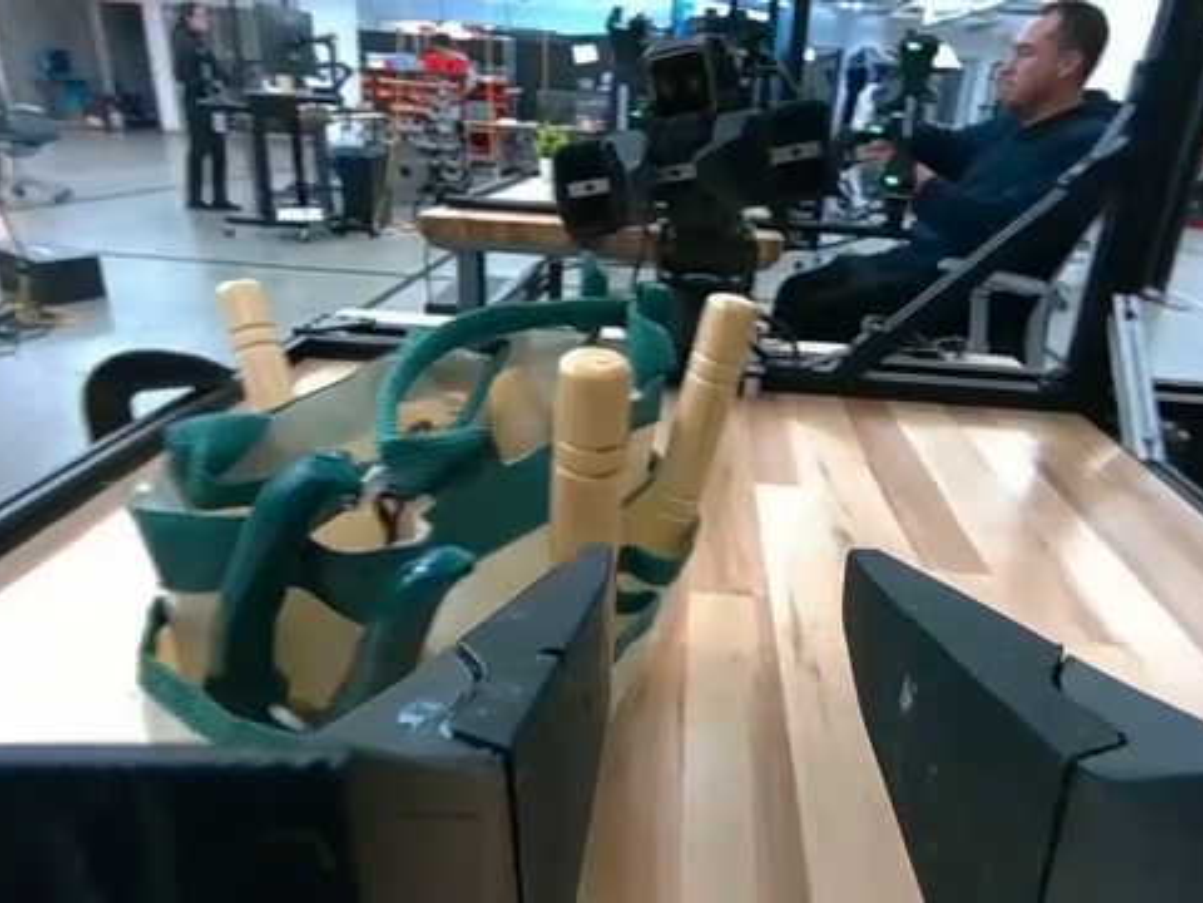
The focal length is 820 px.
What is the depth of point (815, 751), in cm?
34.3
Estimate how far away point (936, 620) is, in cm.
8.2
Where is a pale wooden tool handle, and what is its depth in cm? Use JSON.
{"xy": [725, 334], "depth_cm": 26.0}
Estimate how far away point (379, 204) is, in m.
5.249
